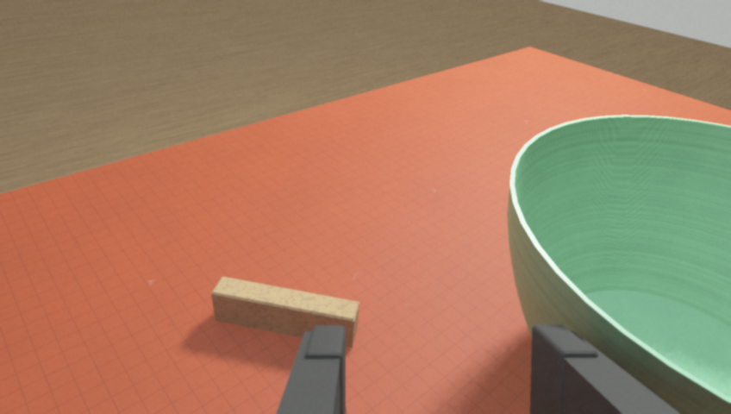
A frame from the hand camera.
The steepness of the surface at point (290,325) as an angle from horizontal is 90°.
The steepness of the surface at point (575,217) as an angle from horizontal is 65°.
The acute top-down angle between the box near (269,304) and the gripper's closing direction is 11°.
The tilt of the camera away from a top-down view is 55°.
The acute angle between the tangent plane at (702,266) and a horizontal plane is 61°.
